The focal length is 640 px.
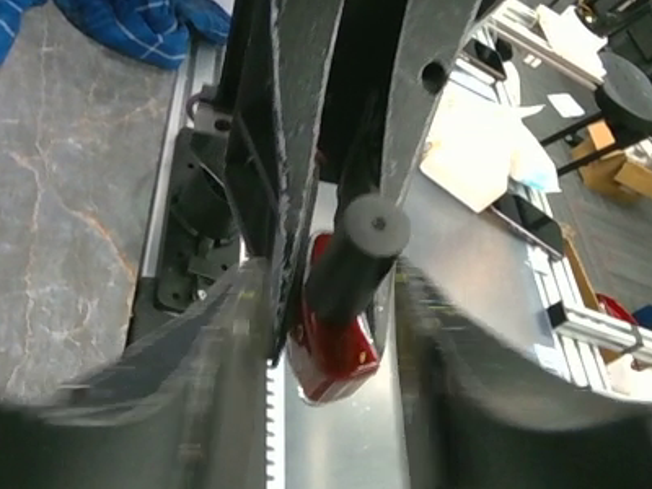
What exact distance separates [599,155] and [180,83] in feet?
6.527

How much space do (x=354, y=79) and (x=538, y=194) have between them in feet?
2.746

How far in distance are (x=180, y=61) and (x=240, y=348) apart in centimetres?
60.4

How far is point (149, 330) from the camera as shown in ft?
1.623

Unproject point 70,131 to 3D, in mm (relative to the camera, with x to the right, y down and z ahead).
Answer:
(-222, -99, 551)

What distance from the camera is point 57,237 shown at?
49.2 cm

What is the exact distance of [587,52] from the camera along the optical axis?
131.5 centimetres

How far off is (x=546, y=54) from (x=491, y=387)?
53.03 inches

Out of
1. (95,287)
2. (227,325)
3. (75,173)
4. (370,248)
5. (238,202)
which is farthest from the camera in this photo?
(75,173)

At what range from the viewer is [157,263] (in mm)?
529

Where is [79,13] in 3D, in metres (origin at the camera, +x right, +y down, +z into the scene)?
(-0.245, -0.229, 0.617)

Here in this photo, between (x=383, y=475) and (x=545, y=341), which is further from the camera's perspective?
(x=545, y=341)

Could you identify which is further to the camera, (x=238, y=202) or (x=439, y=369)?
(x=238, y=202)

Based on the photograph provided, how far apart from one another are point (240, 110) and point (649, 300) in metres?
2.943

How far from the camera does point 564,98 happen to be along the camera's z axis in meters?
3.331

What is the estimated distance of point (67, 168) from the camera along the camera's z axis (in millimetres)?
529

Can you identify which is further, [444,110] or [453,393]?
[444,110]

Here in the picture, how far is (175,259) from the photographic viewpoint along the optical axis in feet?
1.742

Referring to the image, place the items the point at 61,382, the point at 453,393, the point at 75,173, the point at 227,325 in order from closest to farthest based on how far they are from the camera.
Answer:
1. the point at 453,393
2. the point at 227,325
3. the point at 61,382
4. the point at 75,173

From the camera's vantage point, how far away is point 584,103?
346.0cm

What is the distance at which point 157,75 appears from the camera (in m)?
0.647

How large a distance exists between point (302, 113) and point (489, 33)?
118.2cm

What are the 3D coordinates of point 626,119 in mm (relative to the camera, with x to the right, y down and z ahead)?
(868, -360, 1802)
